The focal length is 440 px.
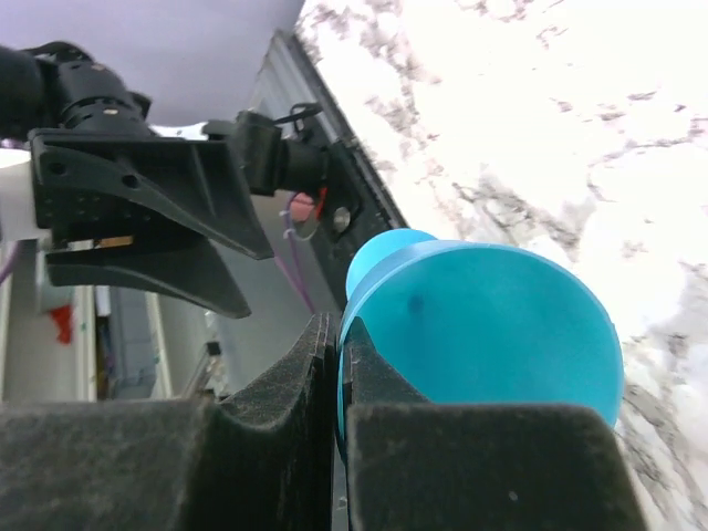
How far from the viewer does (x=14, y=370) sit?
6.477 feet

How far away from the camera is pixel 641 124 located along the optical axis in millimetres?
267

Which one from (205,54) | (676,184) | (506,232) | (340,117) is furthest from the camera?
(205,54)

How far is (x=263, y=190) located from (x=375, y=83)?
174mm

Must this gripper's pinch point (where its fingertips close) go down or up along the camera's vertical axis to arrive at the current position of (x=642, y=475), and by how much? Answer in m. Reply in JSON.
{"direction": "down", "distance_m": 0.107}

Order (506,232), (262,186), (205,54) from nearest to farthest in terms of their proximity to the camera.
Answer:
(506,232)
(262,186)
(205,54)

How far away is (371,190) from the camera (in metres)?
0.49

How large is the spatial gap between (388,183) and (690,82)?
26.8 centimetres

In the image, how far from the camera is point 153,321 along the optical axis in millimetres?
2185

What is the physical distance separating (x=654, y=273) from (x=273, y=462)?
0.932ft

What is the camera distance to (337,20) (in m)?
0.55

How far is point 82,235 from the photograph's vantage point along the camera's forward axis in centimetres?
26.6

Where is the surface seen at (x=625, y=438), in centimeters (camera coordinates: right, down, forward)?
(16.9, 10.7, 26.9)

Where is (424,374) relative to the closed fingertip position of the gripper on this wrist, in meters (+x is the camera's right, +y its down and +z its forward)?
(0.031, 0.020, 0.013)

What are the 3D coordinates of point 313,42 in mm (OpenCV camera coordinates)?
(-61, -316, 601)

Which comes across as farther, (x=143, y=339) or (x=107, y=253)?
(x=143, y=339)

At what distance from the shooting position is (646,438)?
0.854ft

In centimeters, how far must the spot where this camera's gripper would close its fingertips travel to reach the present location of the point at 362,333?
3.0

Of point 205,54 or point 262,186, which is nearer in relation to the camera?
point 262,186

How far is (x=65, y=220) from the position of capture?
0.25 m

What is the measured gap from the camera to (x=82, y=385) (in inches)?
74.52

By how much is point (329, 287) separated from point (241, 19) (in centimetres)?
44.6

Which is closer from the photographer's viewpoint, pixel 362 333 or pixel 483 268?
pixel 362 333

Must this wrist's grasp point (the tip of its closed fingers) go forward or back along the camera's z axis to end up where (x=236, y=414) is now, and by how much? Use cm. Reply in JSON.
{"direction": "back", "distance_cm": 8.3}

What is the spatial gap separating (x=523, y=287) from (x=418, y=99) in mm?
339

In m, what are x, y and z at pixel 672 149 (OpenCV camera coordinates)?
(0.186, -0.070, 0.254)

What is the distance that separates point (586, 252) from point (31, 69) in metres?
0.38
